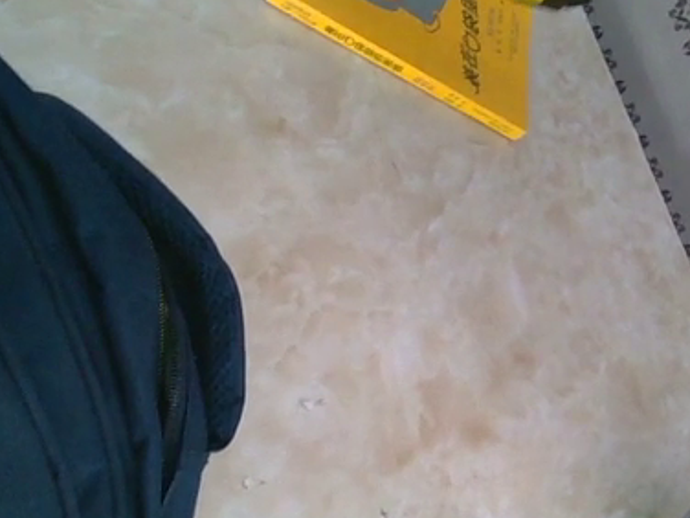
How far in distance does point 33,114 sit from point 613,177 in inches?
19.28

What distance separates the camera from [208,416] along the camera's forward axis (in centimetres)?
27.1

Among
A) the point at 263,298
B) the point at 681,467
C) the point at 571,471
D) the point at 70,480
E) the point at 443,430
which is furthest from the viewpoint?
the point at 681,467

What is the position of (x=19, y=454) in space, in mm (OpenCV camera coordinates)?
(-96, 58, 212)

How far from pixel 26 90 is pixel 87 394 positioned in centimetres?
10.2

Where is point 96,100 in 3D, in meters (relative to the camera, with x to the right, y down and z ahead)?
(-0.115, -0.073, 0.349)

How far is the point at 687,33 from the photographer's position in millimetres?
673

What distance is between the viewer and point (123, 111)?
1.168 feet

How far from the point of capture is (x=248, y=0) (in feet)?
1.391

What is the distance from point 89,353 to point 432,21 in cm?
35.1

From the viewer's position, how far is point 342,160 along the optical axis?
0.429 meters

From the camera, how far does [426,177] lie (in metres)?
0.468

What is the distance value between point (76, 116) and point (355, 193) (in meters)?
0.181

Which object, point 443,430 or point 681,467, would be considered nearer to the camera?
point 443,430

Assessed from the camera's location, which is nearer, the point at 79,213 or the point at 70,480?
the point at 70,480

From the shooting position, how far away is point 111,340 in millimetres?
243

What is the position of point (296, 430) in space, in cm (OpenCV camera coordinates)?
(-2.4, 8.5, 35.5)

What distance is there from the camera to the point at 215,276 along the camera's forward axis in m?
0.284

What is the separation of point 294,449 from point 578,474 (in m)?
0.223

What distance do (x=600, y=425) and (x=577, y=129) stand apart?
24.4 centimetres

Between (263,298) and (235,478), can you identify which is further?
(263,298)

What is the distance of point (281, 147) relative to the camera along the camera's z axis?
40.5 centimetres

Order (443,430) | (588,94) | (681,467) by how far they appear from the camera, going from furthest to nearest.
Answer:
1. (588,94)
2. (681,467)
3. (443,430)
